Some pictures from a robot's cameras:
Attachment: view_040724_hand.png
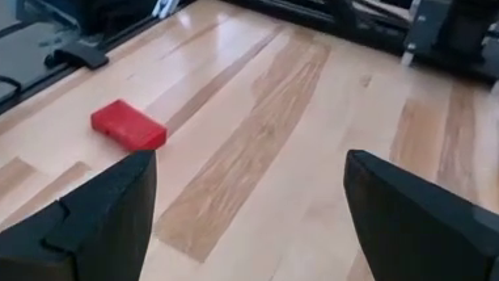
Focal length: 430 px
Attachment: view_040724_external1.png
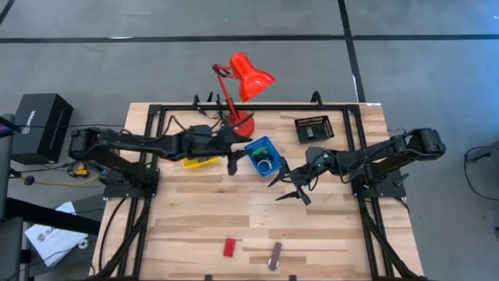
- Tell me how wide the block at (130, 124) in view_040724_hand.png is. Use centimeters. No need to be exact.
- about 4 centimetres
